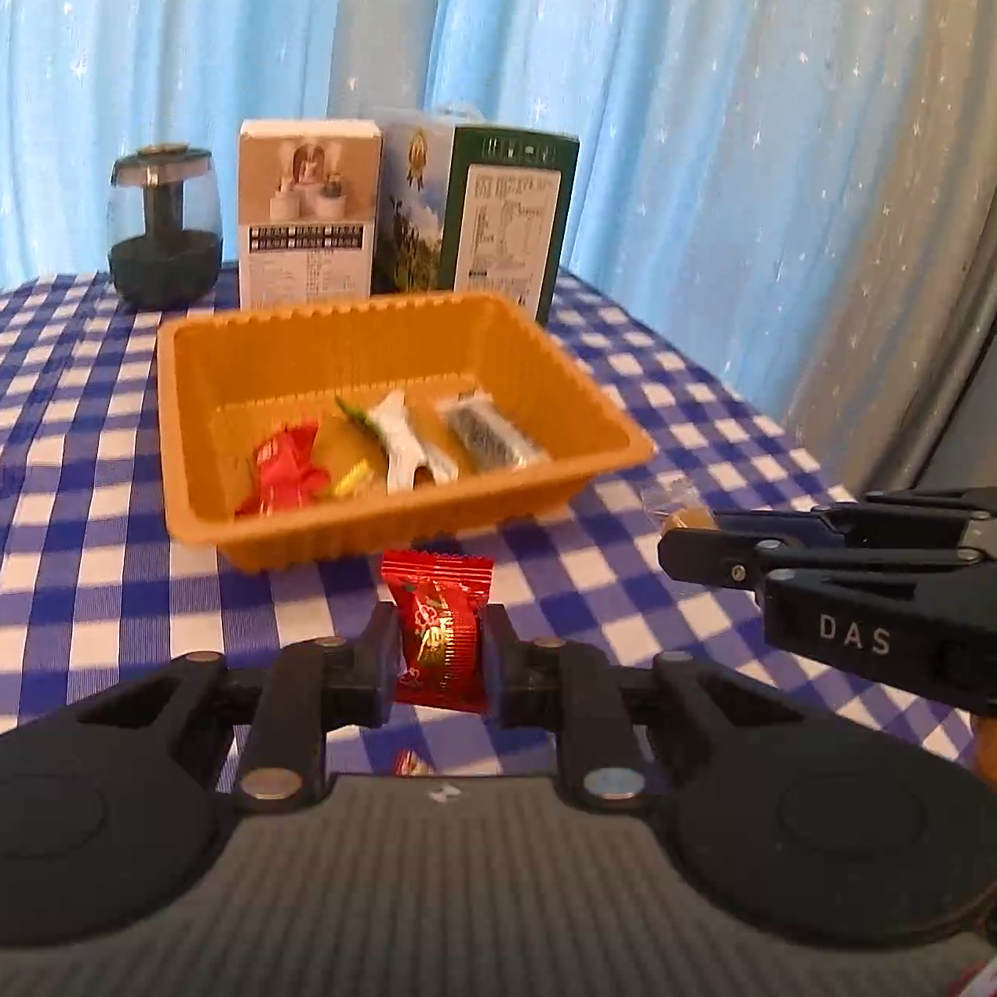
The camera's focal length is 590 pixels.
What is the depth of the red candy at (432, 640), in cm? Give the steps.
Actual span ≈ 4.2 cm
Edges: (429, 705), (437, 554)
Span in the image = √((437 - 429)² + (705 - 554)²) = 151 px
Distance = focal length × actual span / span in the image = 590 × 4.2 / 151 = 16.4 cm
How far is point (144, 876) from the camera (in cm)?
4.1
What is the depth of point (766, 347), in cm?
97.4
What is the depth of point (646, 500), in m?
0.401
